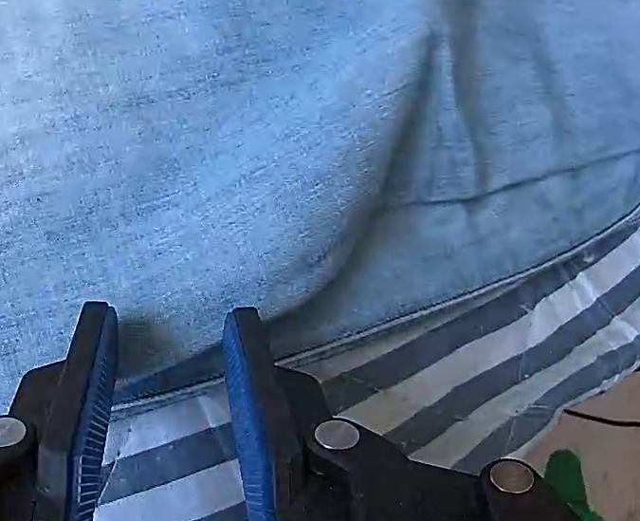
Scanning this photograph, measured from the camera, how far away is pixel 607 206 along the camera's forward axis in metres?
0.205

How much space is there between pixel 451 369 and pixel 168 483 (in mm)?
84

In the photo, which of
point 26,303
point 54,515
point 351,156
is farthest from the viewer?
point 351,156

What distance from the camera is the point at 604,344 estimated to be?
0.191 metres

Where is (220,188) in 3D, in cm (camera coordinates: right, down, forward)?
(-2.4, -1.8, 14.0)

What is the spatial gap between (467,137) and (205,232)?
3.60 inches

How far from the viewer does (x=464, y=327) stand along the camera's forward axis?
0.559 feet

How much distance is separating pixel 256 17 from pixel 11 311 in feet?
0.344

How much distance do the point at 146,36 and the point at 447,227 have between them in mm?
102

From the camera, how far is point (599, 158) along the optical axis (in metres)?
0.207

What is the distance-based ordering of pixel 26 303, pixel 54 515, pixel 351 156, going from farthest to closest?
pixel 351 156 > pixel 26 303 > pixel 54 515

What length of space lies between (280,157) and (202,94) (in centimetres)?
2.6

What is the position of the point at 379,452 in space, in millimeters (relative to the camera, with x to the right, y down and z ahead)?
(10, 28, 84)

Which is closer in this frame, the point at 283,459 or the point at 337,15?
the point at 283,459

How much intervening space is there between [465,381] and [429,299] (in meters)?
0.028

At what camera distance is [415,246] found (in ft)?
0.541

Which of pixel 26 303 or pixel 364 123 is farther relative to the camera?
pixel 364 123

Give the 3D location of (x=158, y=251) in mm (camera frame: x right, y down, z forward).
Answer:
(-37, -2, 131)

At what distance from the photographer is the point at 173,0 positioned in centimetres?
14.7

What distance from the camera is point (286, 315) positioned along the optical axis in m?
0.143

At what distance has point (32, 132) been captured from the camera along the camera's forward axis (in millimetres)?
125

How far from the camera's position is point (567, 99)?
20.5 cm

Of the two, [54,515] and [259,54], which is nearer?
[54,515]
